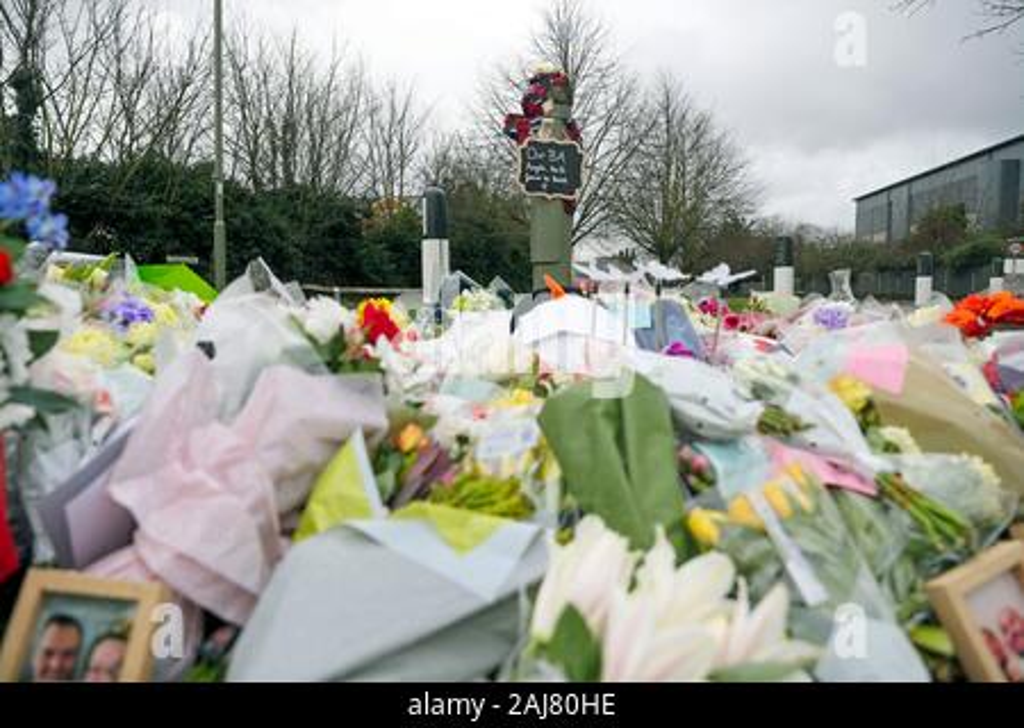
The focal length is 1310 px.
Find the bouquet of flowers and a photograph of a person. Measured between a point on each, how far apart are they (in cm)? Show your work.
Bouquet of flowers: pixel (656, 617), depth ≈ 112.9 cm
Photograph of a person: pixel (78, 640), depth ≈ 119.3 cm
Gap across the image ≈ 52.2 cm
Depth gap = 119.3 − 112.9 = 6.4 cm
Straight-line distance = √(gap across the image² + depth gap²) = √(52.2² + 6.4²) = 52.6 cm
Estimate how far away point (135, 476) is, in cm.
128.9
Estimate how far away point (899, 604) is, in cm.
126.5
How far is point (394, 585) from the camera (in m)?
1.161
